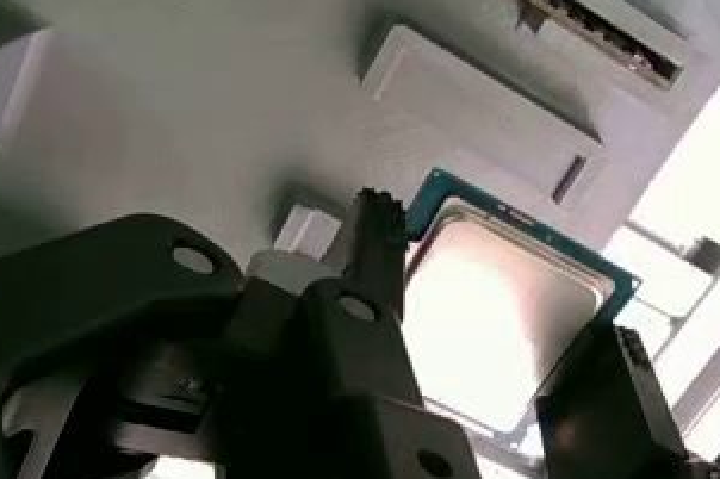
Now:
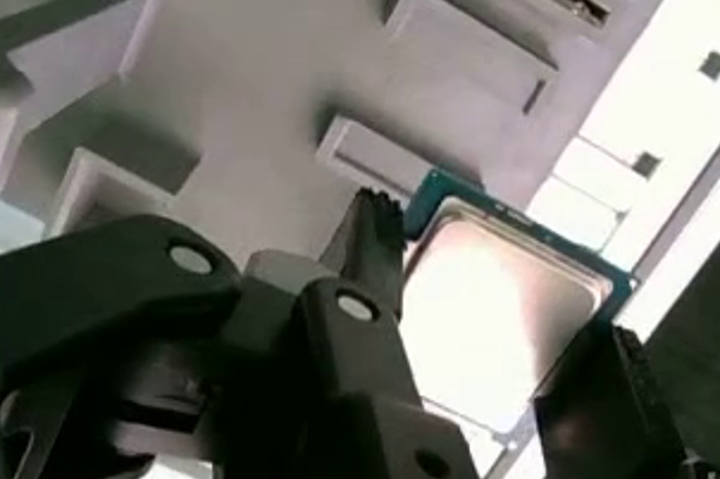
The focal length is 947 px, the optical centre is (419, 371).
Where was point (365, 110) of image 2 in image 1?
[337, 193]
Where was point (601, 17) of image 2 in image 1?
[668, 75]
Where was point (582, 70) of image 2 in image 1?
[635, 142]
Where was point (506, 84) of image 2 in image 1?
[530, 161]
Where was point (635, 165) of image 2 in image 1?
[693, 256]
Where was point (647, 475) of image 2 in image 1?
on the gripper
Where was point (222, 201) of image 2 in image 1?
hidden
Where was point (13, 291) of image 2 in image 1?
on the gripper
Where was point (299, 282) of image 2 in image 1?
on the gripper
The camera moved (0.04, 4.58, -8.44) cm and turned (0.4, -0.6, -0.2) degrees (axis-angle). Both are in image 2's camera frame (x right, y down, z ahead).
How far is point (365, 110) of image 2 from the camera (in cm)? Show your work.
Same point in image 1: (337, 193)
Lens distortion: small
Corrected for the turn = (337, 193) rotated by (-0.4, 0.6, 0.2) degrees = (348, 200)
Disparity in y = 200 - 110 = 90 px
Pixels from centre = 200 - 371 = -171 px
Depth = (focal length · move down - pixels from centre · move ahead) / disparity = (947 · 4.58 - (-171) · (-8.44)) / 90 = (4337.26 - 1443.24) / 90 = 2894.02 / 90 = 32.2 cm
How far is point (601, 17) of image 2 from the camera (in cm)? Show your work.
Same point in image 1: (668, 75)
Lens distortion: small
Corrected for the turn = (668, 75) rotated by (-0.4, 0.6, 0.2) degrees = (679, 82)
Disparity in x = 679 - 601 = 78 px
Pixels from centre = 679 - 419 = 260 px
Depth = (focal length · move right - pixels from centre · move ahead) / disparity = (947 · 0.04 - 260 · (-8.44)) / 78 = (37.88 - (-2194.4)) / 78 = 2232.28 / 78 = 28.6 cm
